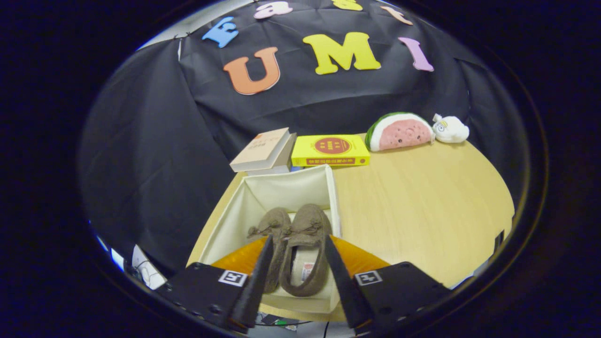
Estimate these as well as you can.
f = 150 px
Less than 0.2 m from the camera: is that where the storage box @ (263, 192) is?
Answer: no
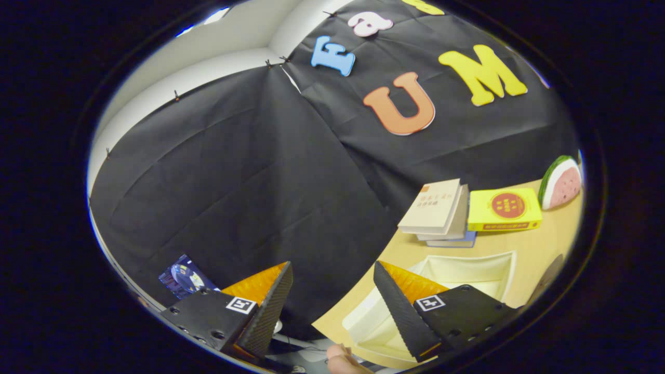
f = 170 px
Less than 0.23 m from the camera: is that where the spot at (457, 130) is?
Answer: no
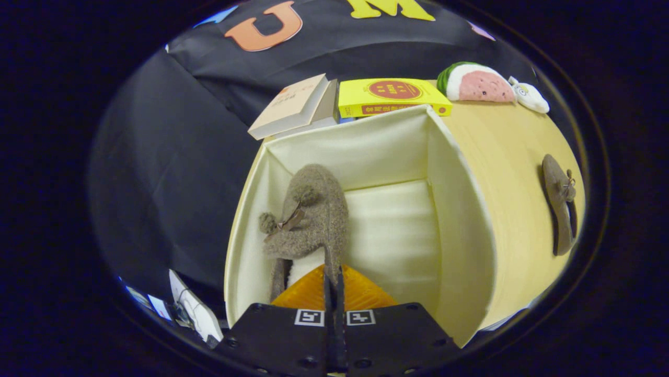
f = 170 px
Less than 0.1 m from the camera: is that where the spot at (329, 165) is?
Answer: no
